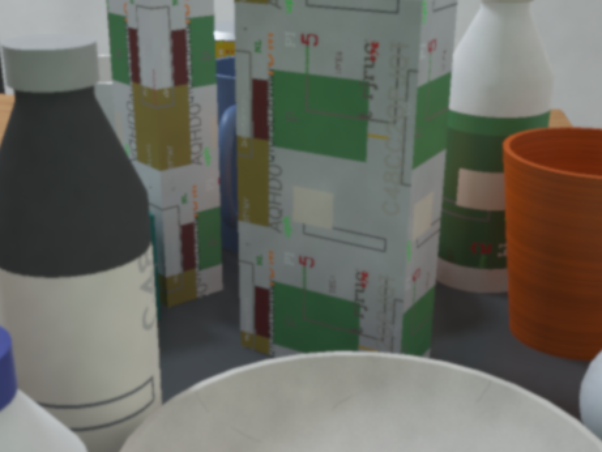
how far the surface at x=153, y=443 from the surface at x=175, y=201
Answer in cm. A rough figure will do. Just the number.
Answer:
19
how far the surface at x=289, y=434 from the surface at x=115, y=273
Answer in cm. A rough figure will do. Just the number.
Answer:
11
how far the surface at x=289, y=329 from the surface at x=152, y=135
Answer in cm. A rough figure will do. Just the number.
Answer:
13
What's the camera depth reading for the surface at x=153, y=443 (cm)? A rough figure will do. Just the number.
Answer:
32
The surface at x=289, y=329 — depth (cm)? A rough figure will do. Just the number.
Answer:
44
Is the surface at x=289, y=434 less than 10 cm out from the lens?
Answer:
No
